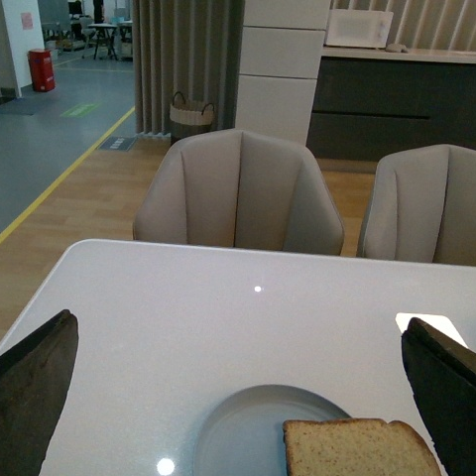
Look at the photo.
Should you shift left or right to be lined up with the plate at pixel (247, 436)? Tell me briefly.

From what I can see, right.

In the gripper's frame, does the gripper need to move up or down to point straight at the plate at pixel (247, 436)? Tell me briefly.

It's down.

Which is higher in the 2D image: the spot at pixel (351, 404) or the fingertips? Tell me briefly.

In the 2D image, the fingertips appear higher than the spot at pixel (351, 404).

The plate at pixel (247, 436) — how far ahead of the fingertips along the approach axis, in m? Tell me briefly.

0.199 m.

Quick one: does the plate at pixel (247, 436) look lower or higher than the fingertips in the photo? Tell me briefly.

The plate at pixel (247, 436) is lower in the photo.

